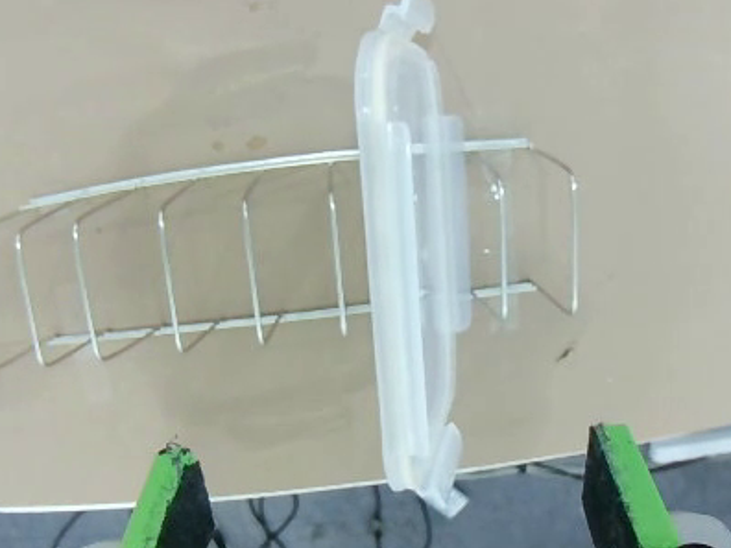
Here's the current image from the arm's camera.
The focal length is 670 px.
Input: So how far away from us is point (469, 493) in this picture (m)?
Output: 1.415 meters
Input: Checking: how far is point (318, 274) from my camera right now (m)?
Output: 0.393 meters
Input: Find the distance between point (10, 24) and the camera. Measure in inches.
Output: 14.0 inches
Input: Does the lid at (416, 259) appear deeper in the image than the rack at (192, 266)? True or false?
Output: false
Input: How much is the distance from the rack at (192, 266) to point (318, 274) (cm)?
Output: 7.5 centimeters
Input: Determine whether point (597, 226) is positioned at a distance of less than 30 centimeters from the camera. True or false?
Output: false
